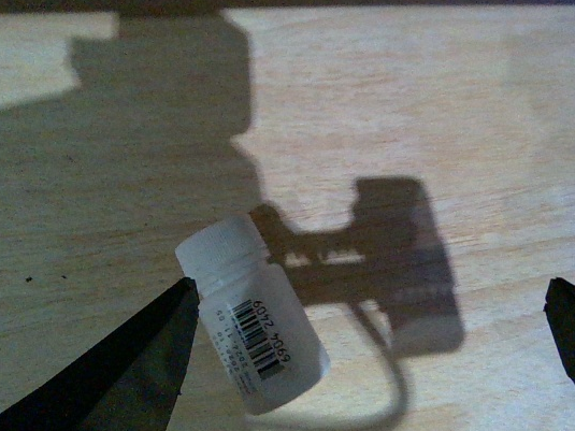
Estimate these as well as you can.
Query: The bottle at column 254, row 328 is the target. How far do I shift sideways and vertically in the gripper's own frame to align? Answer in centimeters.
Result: 3.0cm left and 2.0cm down.
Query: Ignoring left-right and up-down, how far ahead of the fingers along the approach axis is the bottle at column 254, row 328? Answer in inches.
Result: 0.3in.
